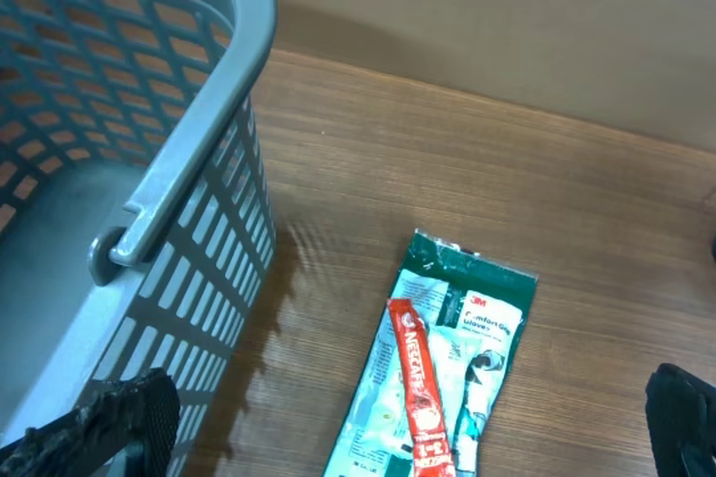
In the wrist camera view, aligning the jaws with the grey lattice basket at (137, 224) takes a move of 10.0 centimeters to the left and 1.1 centimeters up.
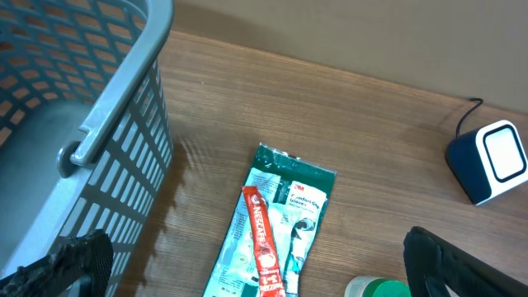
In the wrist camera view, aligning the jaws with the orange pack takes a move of 0.7 centimeters to the right and 23.3 centimeters down.
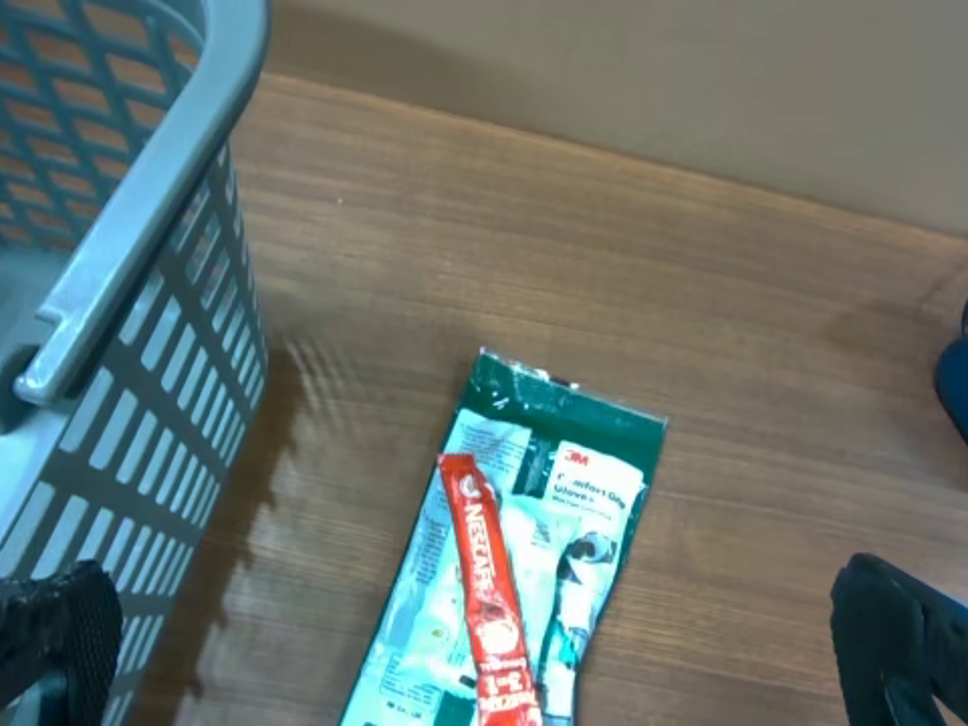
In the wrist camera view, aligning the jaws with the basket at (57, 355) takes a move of 9.8 centimeters to the left and 0.9 centimeters up.
